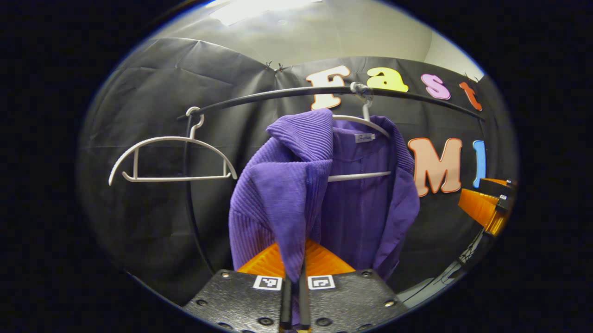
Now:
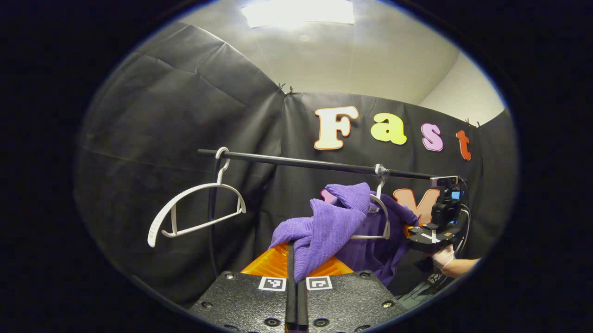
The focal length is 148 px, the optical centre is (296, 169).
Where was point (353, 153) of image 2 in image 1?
[353, 108]
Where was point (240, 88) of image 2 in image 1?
[222, 71]
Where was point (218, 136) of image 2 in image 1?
[208, 113]
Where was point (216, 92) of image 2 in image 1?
[199, 77]
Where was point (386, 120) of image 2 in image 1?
[381, 73]
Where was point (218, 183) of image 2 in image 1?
[191, 138]
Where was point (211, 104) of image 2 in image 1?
[196, 88]
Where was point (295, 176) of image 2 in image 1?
hidden
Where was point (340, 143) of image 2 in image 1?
[337, 100]
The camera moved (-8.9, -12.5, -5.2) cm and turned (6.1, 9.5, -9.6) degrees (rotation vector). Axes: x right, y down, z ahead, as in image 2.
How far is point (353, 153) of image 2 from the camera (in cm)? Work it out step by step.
Match in image 1: (353, 108)
Lens distortion: too large to triangulate
Depth ≈ 75.6 cm
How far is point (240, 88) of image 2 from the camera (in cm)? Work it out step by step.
Match in image 1: (222, 71)
Lens distortion: too large to triangulate
Depth ≈ 54.8 cm
